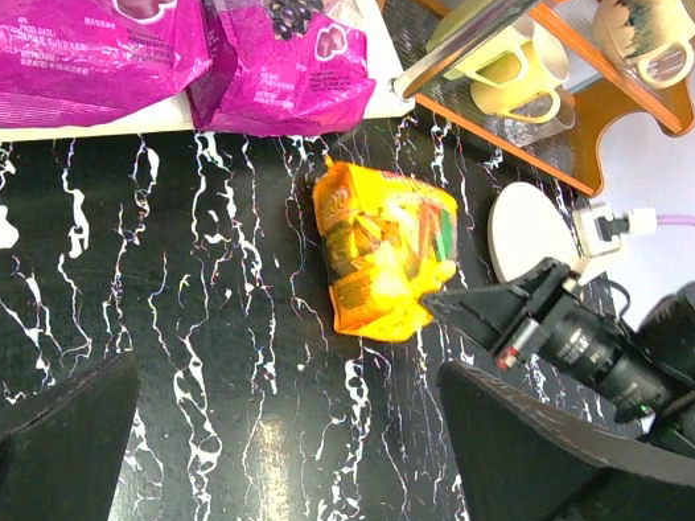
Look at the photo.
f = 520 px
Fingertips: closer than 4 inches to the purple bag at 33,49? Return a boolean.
false
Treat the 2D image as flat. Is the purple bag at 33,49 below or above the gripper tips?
above
